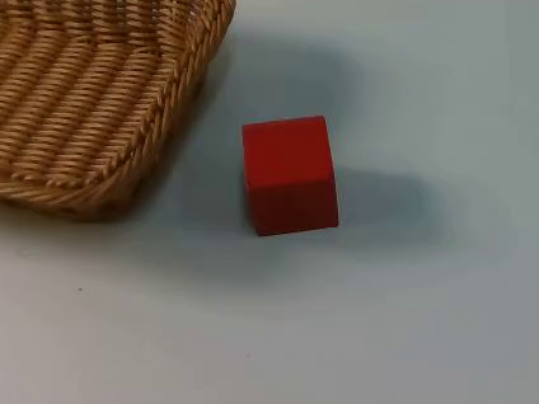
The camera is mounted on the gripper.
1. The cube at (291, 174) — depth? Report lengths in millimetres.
Approximately 426mm
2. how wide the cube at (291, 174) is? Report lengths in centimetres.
Approximately 5cm
